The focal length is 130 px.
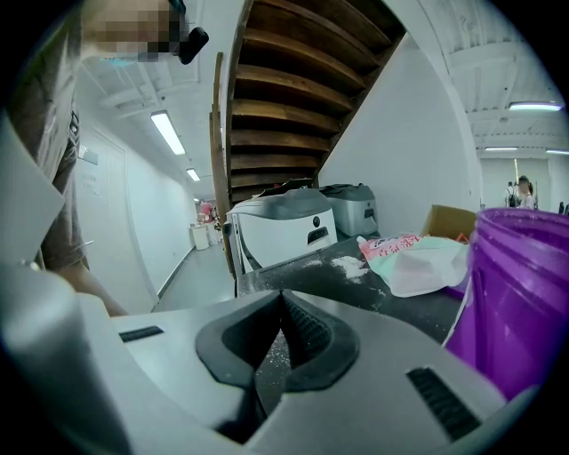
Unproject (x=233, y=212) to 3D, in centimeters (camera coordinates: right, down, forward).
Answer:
(-29.3, -8.3, 74.3)

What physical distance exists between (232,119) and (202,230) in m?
3.742

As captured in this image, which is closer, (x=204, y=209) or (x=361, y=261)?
(x=361, y=261)

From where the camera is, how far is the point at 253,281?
1.049 feet

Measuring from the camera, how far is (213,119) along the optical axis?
1.099 meters

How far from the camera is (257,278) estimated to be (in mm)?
332

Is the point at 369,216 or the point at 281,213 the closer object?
the point at 281,213

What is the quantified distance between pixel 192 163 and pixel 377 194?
422.9cm

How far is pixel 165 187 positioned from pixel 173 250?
56.09 inches

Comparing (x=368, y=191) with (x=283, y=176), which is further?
(x=283, y=176)

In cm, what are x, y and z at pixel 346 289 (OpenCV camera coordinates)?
(12.5, 12.5, 24.1)

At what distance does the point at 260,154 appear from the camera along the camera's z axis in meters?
1.351

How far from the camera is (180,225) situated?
9.839 feet

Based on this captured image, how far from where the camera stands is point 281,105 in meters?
0.923

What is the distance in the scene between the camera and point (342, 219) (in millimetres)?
1024

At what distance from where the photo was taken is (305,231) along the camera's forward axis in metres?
0.592

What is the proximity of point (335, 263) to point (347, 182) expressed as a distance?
1290 millimetres
